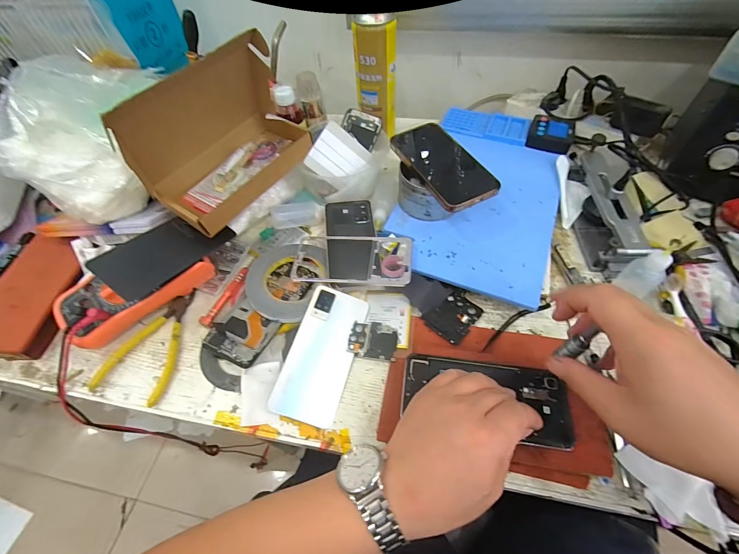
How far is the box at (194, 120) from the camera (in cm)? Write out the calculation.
Edges: (111, 139), (269, 47)
Physical span parallel to the image plane: about 23.2 cm
Apparent span = sqrt((269 - 111)^2 + (139 - 47)^2) = 183 px
Focal length: about 330 px
Distance from the camera = focal length * physical span / apparent span = 330 * 23.2 / 183 = 41.8 cm
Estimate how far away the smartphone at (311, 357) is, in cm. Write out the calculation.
Edges: (340, 292), (297, 421)
Physical span parallel to the image plane: about 16.0 cm
Apparent span = sqrt((340 - 297)^2 + (421 - 292)^2) = 136 px
Distance from the camera = focal length * physical span / apparent span = 330 * 16.0 / 136 = 38.8 cm
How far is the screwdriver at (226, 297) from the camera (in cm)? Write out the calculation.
Edges: (248, 269), (202, 326)
Physical span parallel to the image plane: about 9.8 cm
Apparent span = sqrt((248 - 202)^2 + (326 - 269)^2) = 73 px
Distance from the camera = focal length * physical span / apparent span = 330 * 9.8 / 73 = 44.3 cm
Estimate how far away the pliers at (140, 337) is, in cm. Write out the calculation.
Edges: (88, 390), (194, 291)
Physical span parallel to the image plane: about 18.1 cm
Apparent span = sqrt((194 - 88)^2 + (390 - 291)^2) = 145 px
Distance from the camera = focal length * physical span / apparent span = 330 * 18.1 / 145 = 41.2 cm
